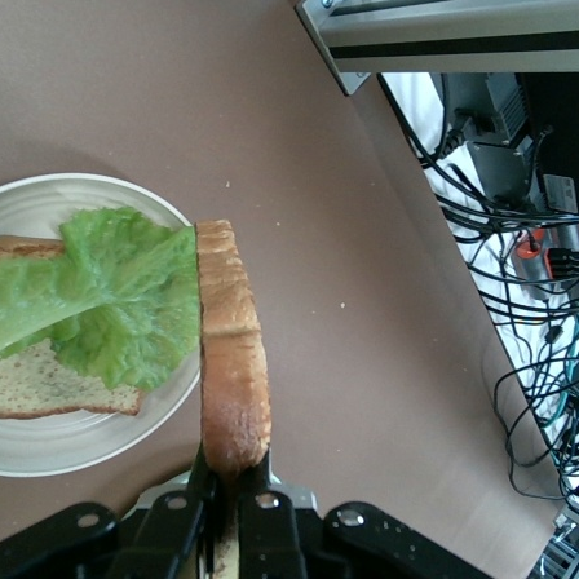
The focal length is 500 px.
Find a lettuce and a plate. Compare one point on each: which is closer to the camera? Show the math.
Lettuce: pixel (113, 301), depth: about 29.2 cm
Plate: pixel (56, 443), depth: about 33.1 cm
Depths: 29.2 < 33.1
Closer: lettuce
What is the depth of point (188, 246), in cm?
31.5
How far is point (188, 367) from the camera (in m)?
0.369
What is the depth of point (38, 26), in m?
0.268
